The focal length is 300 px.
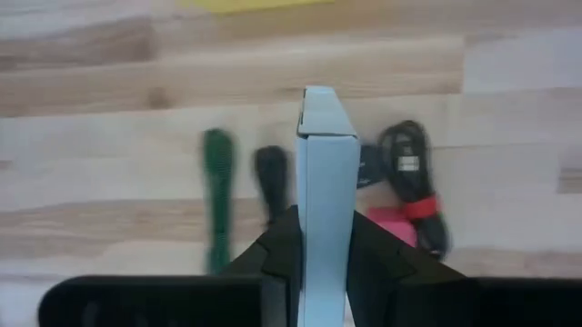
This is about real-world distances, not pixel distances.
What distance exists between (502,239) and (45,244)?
0.466 m

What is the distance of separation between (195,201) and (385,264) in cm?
25.2

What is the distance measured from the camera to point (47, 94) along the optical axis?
284mm

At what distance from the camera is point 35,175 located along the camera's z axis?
305mm

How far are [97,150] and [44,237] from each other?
12.7cm

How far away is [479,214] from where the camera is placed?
0.855 ft

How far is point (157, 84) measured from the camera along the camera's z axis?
26.8cm

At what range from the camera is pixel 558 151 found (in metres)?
0.242

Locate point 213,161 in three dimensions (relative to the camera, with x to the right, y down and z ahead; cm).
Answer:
(-7.1, -0.4, 26.3)

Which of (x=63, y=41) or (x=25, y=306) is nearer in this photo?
(x=63, y=41)

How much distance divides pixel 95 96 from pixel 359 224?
11.60 inches

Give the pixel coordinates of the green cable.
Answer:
[216, 194]

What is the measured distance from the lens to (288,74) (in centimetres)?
25.3

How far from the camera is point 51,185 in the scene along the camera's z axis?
0.305 m

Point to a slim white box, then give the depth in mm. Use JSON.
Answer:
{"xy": [323, 192], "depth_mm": 77}

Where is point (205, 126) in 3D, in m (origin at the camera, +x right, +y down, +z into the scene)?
(-0.080, -0.035, 0.271)

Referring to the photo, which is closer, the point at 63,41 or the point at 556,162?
the point at 556,162

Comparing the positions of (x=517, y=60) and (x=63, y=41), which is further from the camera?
(x=63, y=41)

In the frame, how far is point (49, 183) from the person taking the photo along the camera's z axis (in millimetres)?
305
